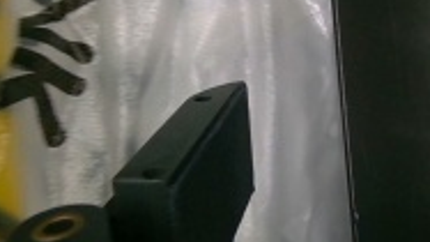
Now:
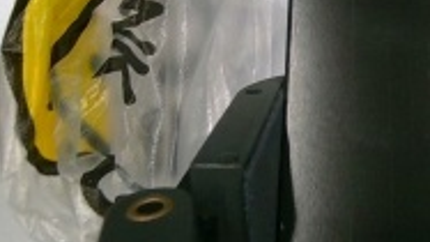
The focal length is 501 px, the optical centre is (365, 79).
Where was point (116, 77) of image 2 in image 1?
[23, 108]
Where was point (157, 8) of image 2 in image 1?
out of view
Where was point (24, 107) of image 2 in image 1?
out of view
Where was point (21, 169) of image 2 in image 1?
out of view
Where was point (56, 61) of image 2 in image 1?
out of view
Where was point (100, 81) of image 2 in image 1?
out of view
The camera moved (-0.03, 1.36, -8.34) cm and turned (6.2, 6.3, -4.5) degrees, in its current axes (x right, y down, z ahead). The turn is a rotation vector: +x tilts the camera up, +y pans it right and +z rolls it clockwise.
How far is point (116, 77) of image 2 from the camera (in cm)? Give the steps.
In image 1: (23, 108)
Lens distortion: small
With the camera's turn undone = (23, 108) rotated by (-6.2, -6.3, 4.5) degrees = (-72, 136)
Parallax in x = -72 - 116 = -188 px
Pixels from centre = -72 - 365 = -437 px
Depth = (focal length × move right - pixels from centre × move ahead) / parallax = (501 × (-0.03) - (-437) × (-8.34)) / (-188) = (-15.03 - 3644.58) / (-188) = -3659.61 / (-188) = 19.5 cm
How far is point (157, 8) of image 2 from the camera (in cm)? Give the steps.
In image 1: out of view, so can't triangulate
Depth ≈ 21.5 cm
